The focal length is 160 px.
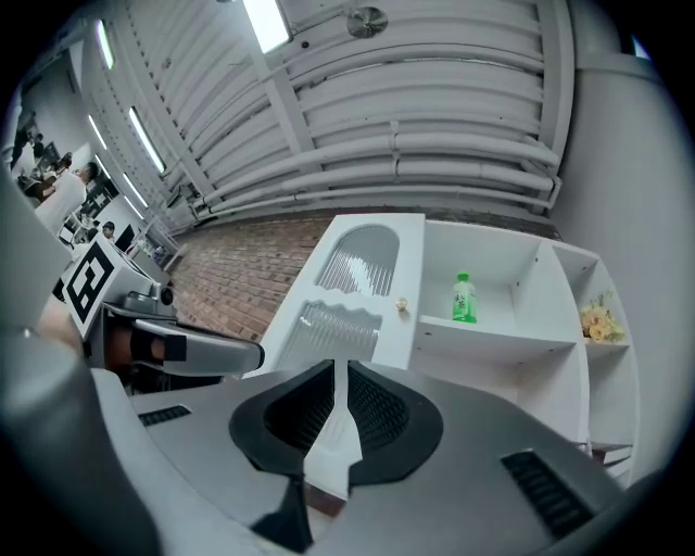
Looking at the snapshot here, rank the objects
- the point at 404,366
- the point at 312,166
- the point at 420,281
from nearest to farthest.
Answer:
the point at 404,366
the point at 420,281
the point at 312,166

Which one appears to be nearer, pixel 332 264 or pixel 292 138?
pixel 332 264

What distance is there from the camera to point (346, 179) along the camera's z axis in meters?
0.997

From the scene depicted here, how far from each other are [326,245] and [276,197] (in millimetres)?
1229

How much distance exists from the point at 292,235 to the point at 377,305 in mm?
1027

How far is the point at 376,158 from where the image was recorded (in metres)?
0.905

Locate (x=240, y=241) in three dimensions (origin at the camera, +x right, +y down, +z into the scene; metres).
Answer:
(-0.974, -0.362, 1.361)

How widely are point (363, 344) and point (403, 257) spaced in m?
0.214

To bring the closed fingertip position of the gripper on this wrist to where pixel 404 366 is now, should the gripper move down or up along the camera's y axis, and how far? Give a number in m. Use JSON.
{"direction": "down", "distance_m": 0.083}

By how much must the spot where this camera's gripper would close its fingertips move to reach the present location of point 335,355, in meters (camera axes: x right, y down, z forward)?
(-0.011, 0.084, 0.176)

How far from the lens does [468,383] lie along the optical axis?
0.350 meters

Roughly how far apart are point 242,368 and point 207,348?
30 millimetres

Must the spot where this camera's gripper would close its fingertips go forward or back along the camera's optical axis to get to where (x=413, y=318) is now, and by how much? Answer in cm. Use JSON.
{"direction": "forward", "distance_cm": 17.0}

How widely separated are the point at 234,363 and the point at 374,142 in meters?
1.089

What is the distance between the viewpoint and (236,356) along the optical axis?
100 mm

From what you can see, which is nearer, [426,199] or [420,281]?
[420,281]

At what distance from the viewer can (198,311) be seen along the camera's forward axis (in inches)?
37.07

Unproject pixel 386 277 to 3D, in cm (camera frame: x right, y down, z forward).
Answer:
(9.0, -0.6, 35.2)

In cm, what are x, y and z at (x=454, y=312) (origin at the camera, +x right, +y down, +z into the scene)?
(27.4, 8.0, 36.2)

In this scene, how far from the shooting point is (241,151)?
1.359m

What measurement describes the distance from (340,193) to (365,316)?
3.504 feet

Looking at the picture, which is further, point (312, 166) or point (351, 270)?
point (312, 166)

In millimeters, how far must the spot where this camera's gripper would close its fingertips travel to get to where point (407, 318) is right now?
211

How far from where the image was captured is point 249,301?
85.9 centimetres

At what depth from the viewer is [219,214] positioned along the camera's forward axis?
1.712m

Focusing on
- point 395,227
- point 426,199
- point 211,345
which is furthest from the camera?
point 426,199

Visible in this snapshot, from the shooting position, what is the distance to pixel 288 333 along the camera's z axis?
327 millimetres
